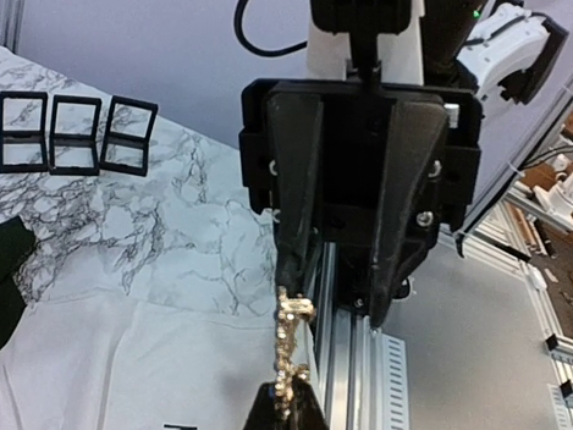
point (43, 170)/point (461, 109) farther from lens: point (43, 170)
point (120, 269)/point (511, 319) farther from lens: point (511, 319)
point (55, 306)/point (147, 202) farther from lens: point (147, 202)
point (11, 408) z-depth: 26.2 cm
